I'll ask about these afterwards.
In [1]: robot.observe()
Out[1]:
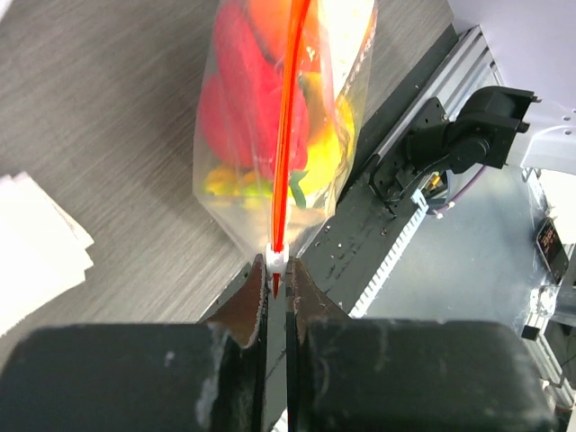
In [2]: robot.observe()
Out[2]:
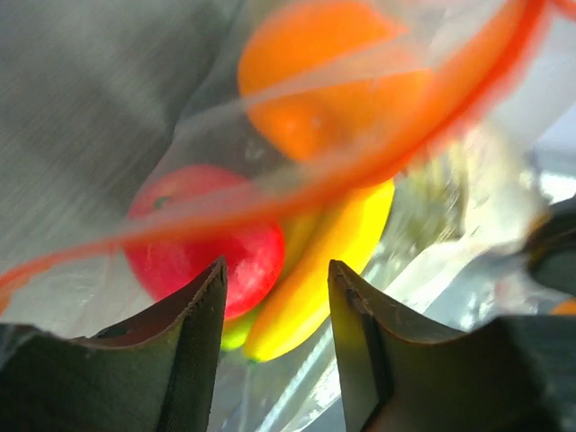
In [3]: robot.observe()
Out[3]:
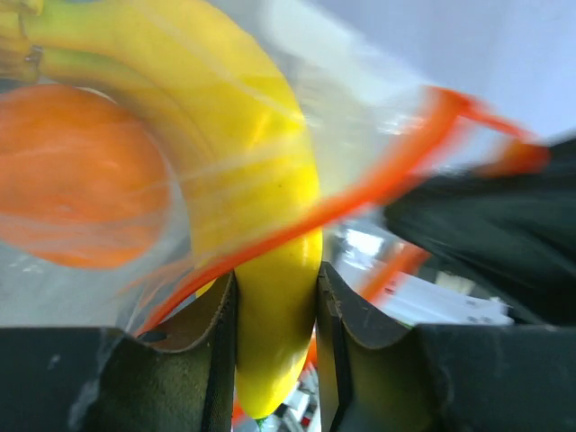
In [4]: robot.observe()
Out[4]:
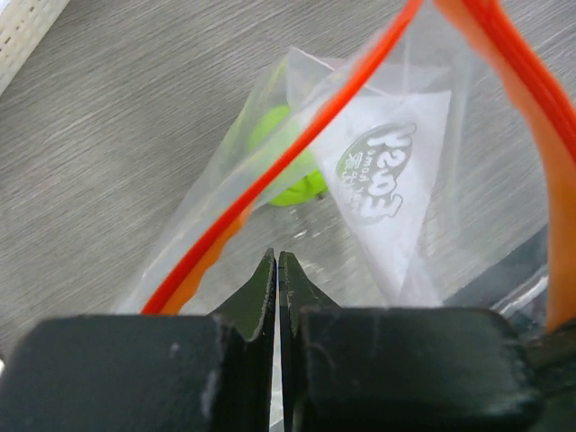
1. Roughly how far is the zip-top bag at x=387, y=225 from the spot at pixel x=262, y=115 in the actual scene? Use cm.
I'd say 14.1 cm.
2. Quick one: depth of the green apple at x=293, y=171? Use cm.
Depth: 26.9 cm.
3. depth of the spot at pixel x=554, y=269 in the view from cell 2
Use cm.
About 6.7 cm.
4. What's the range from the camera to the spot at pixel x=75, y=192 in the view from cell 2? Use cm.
It's roughly 19.4 cm from the lens.
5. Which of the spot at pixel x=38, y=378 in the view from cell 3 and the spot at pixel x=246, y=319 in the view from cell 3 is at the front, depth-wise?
The spot at pixel x=38, y=378 in the view from cell 3.
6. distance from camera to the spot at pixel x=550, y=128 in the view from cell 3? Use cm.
It's 44.8 cm away.
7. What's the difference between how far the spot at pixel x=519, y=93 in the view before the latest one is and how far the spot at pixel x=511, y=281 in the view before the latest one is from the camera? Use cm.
Looks like 32.2 cm.
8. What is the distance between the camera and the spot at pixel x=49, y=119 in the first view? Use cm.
The depth is 26.9 cm.
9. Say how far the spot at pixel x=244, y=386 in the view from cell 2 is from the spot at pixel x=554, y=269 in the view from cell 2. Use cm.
Best guess: 32.6 cm.
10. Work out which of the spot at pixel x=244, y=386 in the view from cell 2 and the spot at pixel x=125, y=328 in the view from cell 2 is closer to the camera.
The spot at pixel x=125, y=328 in the view from cell 2 is closest.
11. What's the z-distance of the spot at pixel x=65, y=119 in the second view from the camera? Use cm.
Estimated at 18.0 cm.
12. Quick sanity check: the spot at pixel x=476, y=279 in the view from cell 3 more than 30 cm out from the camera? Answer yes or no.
no
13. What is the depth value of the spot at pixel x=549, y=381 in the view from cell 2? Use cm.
I'd say 3.3 cm.
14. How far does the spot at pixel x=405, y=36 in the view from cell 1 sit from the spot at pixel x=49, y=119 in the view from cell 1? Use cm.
Looks like 46.9 cm.
